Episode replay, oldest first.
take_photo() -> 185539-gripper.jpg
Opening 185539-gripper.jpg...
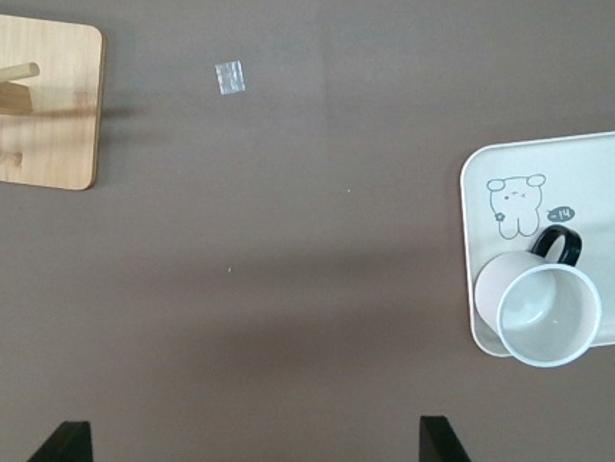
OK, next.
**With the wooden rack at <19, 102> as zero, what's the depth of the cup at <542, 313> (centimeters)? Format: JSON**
{"answer_cm": 7.7}

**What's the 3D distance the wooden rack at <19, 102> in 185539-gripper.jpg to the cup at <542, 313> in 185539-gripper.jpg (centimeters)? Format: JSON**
{"answer_cm": 56.2}

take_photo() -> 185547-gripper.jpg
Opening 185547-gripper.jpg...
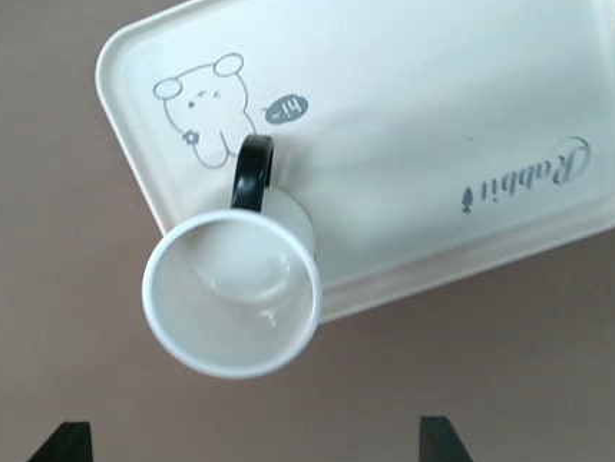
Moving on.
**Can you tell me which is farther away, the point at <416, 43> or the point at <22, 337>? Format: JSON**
{"answer": "point at <22, 337>"}

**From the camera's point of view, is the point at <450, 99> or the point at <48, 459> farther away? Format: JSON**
{"answer": "point at <450, 99>"}

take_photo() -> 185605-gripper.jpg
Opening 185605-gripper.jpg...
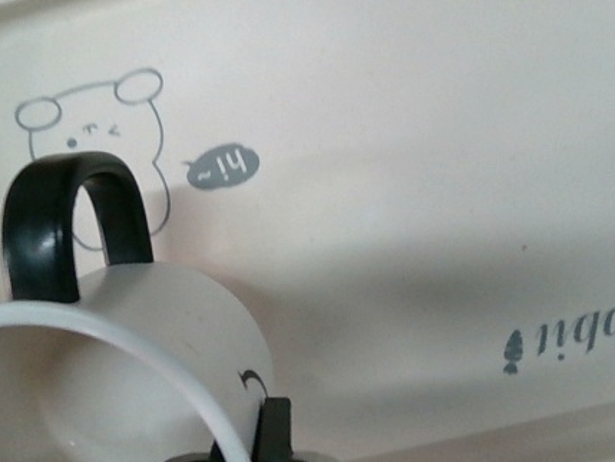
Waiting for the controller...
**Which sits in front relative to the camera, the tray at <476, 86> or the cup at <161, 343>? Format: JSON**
{"answer": "cup"}

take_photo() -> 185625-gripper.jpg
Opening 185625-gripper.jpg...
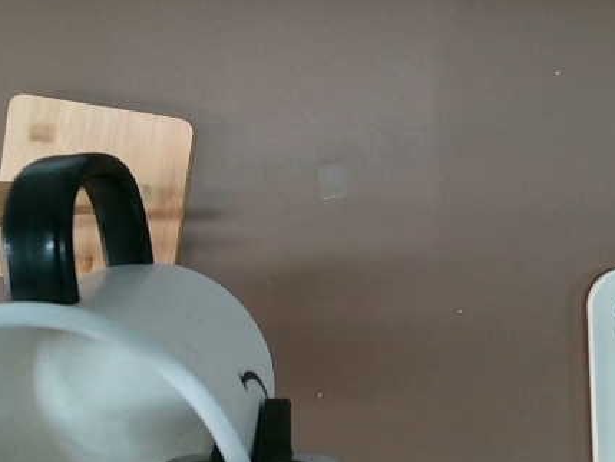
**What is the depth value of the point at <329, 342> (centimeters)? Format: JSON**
{"answer_cm": 49.8}

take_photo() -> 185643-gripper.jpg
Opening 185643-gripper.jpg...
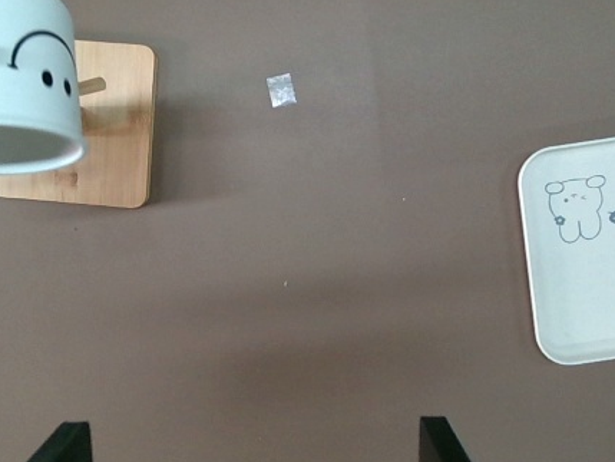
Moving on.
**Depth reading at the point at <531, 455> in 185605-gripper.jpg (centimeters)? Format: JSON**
{"answer_cm": 21.8}

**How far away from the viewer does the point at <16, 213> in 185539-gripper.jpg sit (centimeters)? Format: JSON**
{"answer_cm": 55.5}

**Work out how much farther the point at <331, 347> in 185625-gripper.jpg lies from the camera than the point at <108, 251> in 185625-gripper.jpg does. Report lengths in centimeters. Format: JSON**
{"answer_cm": 32.4}

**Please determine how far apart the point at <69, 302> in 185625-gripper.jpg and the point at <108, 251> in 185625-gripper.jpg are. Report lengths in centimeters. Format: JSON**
{"answer_cm": 5.0}

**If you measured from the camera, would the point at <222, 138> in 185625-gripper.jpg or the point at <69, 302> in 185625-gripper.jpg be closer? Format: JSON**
{"answer": "point at <69, 302> in 185625-gripper.jpg"}

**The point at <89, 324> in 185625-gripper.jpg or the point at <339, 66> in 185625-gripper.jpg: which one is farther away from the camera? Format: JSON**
{"answer": "point at <339, 66> in 185625-gripper.jpg"}

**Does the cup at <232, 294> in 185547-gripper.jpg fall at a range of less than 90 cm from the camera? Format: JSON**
{"answer": true}

